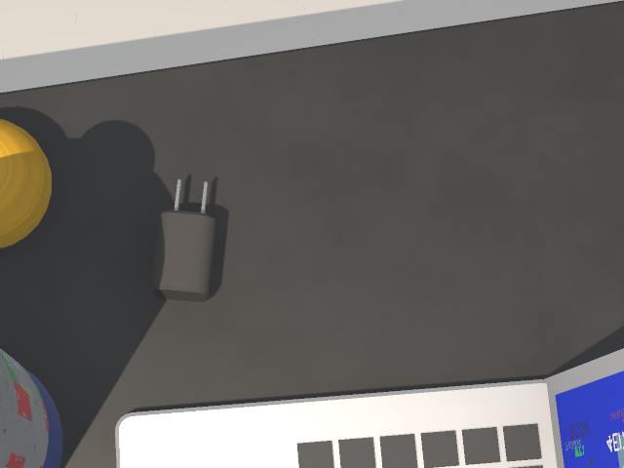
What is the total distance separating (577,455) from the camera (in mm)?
608

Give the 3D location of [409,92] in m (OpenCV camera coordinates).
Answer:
(0.049, -0.071, 0.686)

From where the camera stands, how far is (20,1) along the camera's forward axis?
1.383 metres

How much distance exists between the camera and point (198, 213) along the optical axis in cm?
64.3

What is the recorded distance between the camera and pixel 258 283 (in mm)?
661

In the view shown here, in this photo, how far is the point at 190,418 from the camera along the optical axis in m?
0.633

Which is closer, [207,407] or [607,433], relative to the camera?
[607,433]

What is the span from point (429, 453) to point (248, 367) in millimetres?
94

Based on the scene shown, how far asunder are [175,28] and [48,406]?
0.811 m

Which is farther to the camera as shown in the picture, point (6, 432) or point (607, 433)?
point (607, 433)

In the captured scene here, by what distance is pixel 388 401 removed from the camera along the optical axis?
636 millimetres

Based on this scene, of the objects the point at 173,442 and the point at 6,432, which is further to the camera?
the point at 173,442

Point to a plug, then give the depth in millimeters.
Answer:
(184, 253), 637 millimeters

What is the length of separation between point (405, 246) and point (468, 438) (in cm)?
9.8

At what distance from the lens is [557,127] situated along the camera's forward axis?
68.2cm

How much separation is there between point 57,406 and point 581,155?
0.922 ft

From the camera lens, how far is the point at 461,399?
637mm

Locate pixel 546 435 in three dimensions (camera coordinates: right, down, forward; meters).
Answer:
(0.108, 0.093, 0.633)
